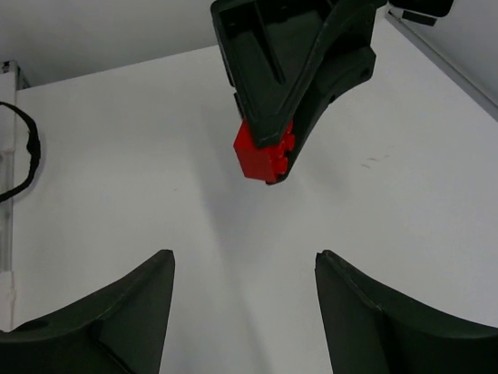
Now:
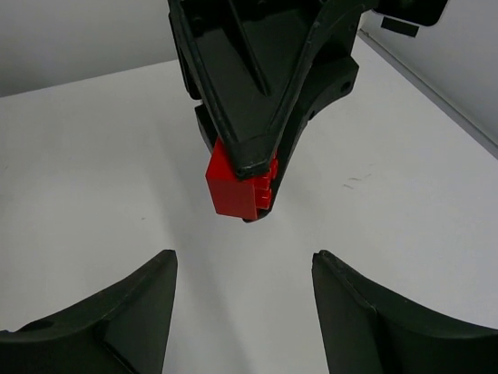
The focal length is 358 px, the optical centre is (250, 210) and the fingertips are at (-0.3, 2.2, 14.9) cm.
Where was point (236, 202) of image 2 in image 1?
[258, 167]
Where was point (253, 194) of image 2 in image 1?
[270, 160]
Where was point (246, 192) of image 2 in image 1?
[264, 159]
